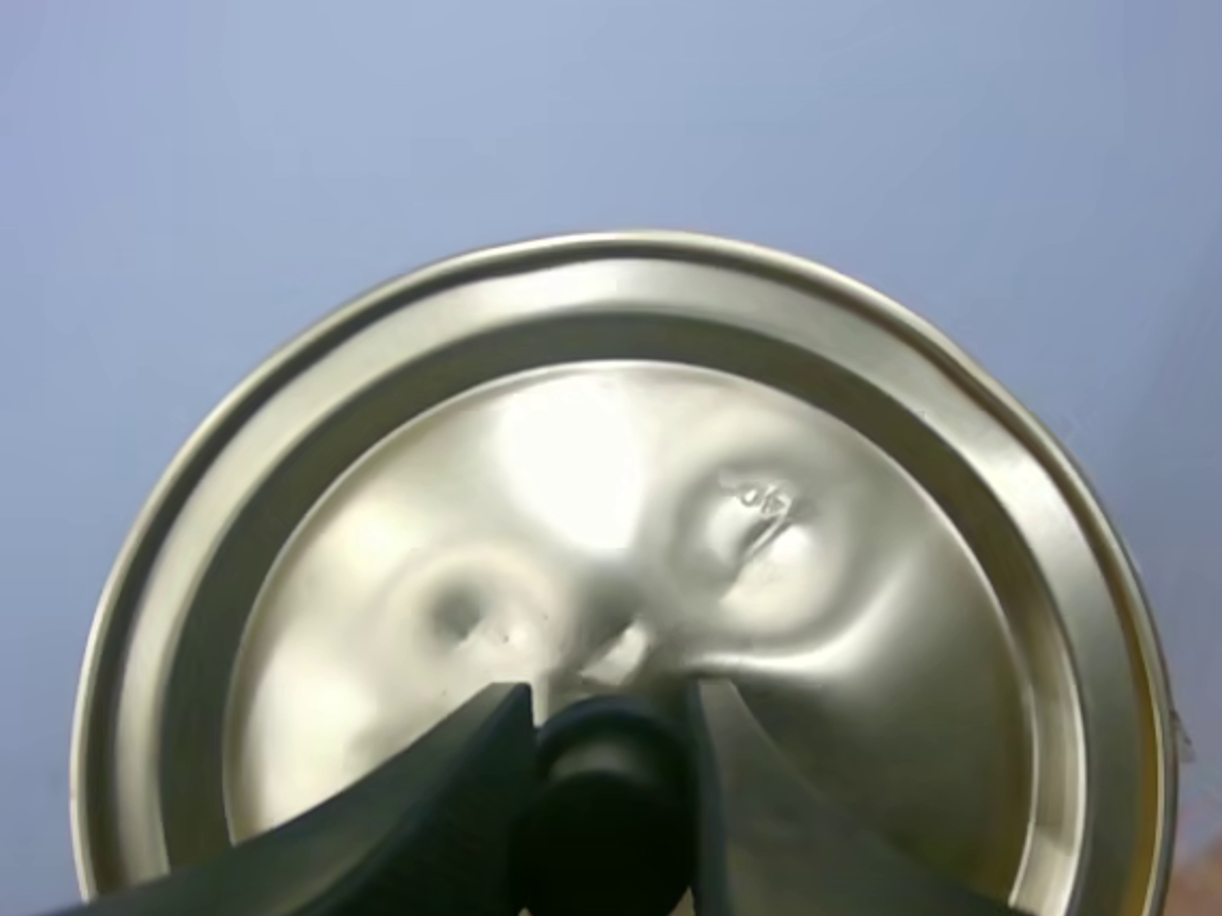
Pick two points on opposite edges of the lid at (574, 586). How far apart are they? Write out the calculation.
Real size ≈ 17.4 cm
Endpoints: (133, 534), (1159, 656)
Size in the image = sqrt((1159 - 133)^2 + (656 - 534)^2) = 1033 px
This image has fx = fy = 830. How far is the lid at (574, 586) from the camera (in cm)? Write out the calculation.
Distance = focal length * real size / size in the image = 830 * 17.4 / 1033 = 14.0 cm
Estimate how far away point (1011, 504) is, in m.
0.14
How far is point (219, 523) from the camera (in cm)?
13.9
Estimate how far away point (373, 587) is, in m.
0.15
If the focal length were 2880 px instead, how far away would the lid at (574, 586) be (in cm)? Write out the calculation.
Distance = focal length * real size / size in the image = 2880 * 17.4 / 1033 = 48.5 cm
